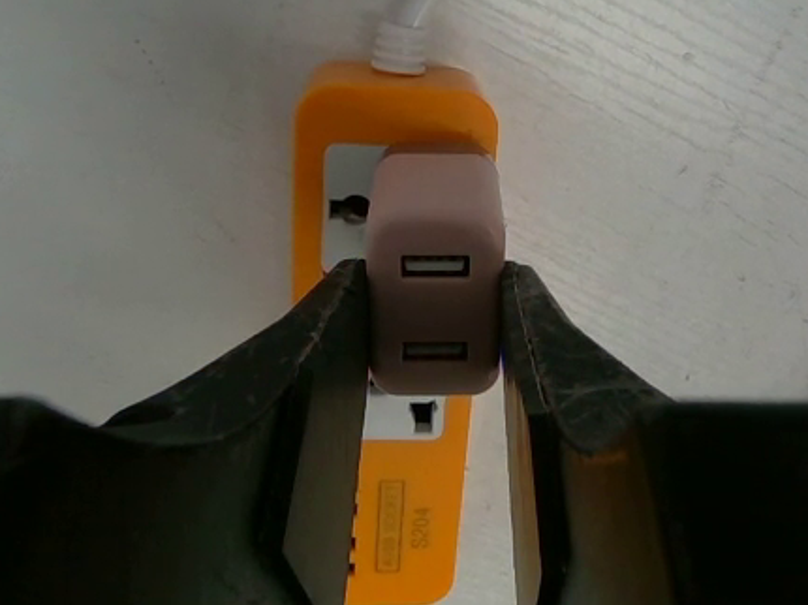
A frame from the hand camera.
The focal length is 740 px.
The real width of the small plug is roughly 2.5 cm.
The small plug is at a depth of 13.5 cm.
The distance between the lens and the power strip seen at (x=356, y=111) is 17.2 cm.
